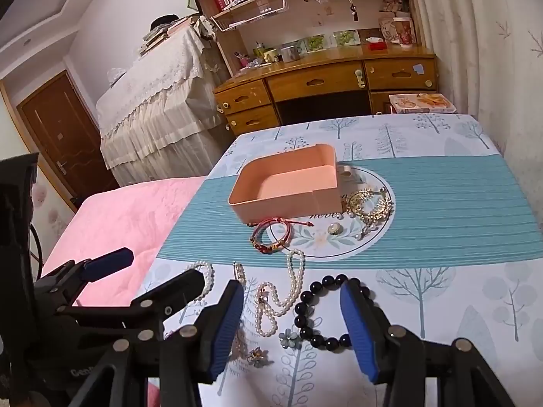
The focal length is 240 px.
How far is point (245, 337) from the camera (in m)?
0.26
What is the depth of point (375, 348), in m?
0.07
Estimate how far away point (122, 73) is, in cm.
134.4
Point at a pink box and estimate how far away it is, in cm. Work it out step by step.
Pixel: (295, 182)
Edge pixels: (232, 190), (337, 177)
Apparent span = sqrt((337 - 232)^2 + (190 - 177)^2) = 106 px
Physical span ≈ 18.6 cm
Distance from the camera = focal length * physical span / apparent span = 240 * 18.6 / 106 = 42.1 cm
